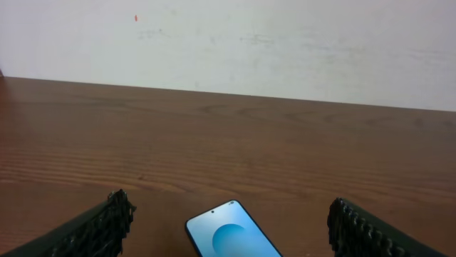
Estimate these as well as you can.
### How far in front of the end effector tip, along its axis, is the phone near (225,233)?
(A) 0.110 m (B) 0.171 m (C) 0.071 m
(A)

